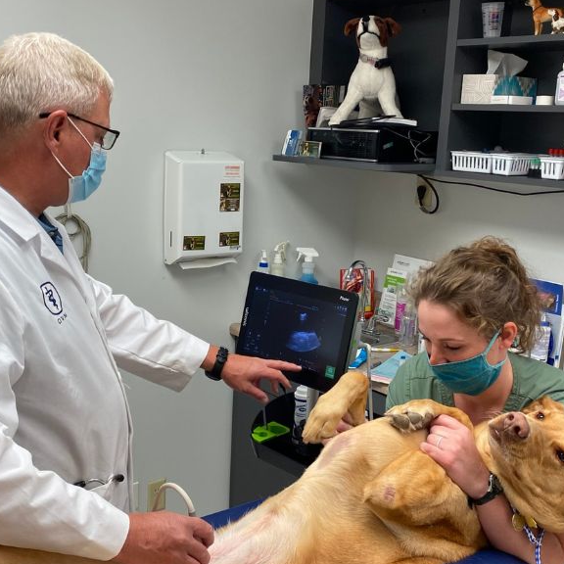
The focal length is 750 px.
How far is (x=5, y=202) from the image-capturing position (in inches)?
50.6

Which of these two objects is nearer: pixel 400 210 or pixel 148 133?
pixel 148 133

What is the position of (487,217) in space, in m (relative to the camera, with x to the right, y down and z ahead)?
(0.74, -0.23, 2.75)

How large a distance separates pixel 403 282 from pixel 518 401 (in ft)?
5.04

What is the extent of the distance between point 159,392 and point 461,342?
160 centimetres

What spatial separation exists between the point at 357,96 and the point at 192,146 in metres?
0.61

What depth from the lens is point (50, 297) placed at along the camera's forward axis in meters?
1.30

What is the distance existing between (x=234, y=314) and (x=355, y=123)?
33.7 inches

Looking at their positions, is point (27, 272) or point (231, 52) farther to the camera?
point (231, 52)

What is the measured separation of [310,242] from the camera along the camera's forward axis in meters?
3.08

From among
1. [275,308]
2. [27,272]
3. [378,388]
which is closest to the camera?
[27,272]

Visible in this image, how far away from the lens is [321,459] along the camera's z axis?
1.31 meters

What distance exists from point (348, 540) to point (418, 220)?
6.41ft

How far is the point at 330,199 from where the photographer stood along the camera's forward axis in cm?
312

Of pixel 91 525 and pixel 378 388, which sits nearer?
pixel 91 525

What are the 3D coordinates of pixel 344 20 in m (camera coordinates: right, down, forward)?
(0.24, -1.00, 2.90)

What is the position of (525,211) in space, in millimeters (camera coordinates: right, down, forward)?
(838, -245, 2634)

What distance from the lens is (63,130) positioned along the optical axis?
131cm

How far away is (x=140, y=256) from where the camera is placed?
263 centimetres

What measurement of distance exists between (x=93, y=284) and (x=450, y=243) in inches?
60.6

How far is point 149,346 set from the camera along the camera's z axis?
1766mm

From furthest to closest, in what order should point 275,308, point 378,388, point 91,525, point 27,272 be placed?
point 378,388
point 275,308
point 27,272
point 91,525

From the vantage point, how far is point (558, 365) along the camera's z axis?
8.28 feet
